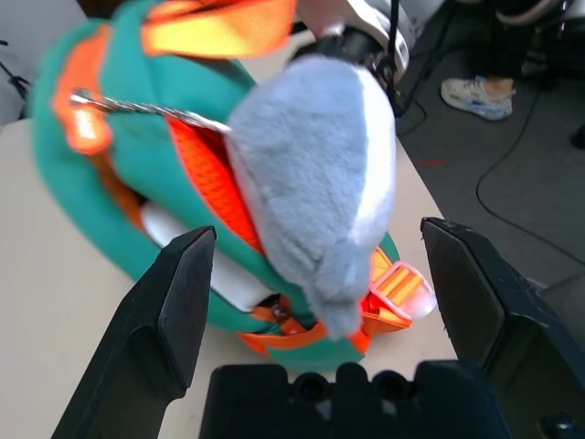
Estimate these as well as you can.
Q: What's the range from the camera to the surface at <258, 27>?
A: 0.167 metres
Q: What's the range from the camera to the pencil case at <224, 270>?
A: 0.190 metres
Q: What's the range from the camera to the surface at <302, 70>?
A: 0.147 metres
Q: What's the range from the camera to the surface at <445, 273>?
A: 0.106 metres
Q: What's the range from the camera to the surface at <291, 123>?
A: 0.140 metres
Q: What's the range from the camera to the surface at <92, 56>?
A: 0.179 metres
